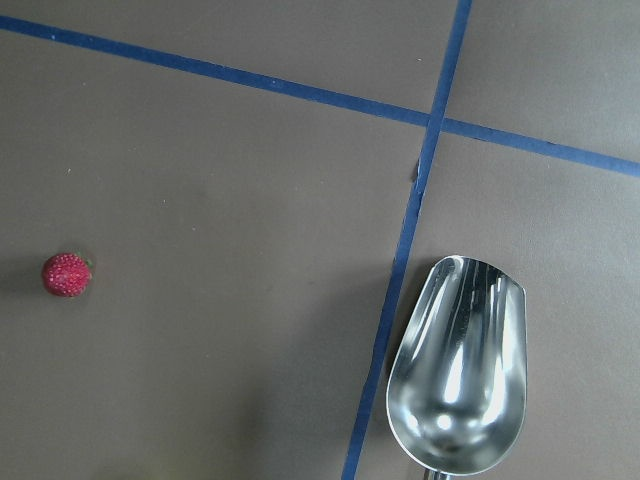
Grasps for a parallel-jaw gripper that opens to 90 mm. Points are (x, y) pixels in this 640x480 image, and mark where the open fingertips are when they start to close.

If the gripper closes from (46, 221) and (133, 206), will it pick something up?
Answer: No

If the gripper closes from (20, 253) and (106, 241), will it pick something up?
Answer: No

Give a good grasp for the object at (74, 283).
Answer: [[62, 238], [84, 308]]

